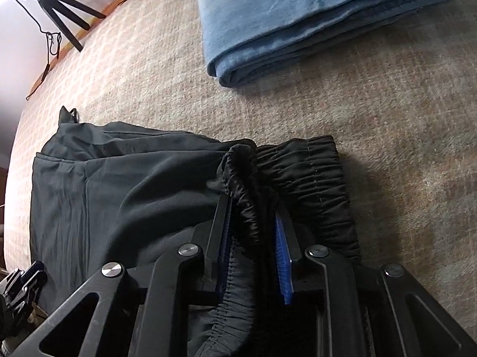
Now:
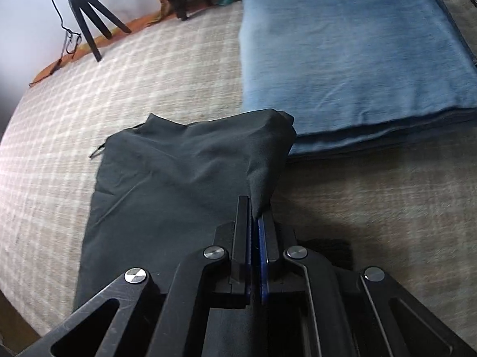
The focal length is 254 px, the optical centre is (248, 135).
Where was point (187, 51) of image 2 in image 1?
[153, 12]
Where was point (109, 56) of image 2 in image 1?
[89, 43]
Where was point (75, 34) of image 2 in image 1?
[54, 34]
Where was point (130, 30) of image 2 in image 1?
[105, 15]
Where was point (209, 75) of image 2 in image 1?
[174, 23]
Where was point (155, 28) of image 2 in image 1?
[125, 4]
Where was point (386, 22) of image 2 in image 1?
out of view
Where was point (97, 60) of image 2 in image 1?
[79, 51]
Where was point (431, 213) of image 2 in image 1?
[430, 95]
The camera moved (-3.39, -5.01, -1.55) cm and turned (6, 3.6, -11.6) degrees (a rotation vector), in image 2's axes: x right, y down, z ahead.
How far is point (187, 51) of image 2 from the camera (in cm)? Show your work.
Match in image 1: (153, 12)
Lens distortion: too large to triangulate
Depth by eye ≈ 34.2 cm
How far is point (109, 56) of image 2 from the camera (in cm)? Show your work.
Match in image 1: (89, 43)
Lens distortion: too large to triangulate
Depth by eye ≈ 42.4 cm
